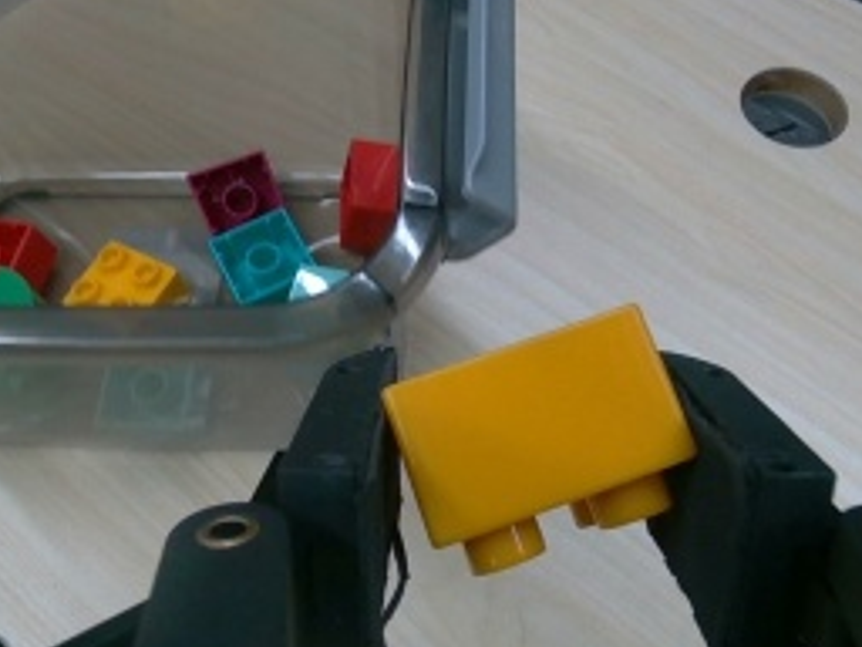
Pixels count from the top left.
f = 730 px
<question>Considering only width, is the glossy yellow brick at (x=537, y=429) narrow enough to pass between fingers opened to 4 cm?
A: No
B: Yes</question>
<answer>B</answer>
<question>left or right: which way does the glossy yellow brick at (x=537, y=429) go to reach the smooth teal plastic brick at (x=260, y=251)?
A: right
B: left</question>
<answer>B</answer>
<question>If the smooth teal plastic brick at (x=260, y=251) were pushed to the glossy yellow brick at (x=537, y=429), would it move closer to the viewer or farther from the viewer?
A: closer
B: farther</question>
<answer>A</answer>
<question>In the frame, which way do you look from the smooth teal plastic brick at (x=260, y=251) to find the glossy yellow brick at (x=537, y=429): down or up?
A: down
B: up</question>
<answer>A</answer>
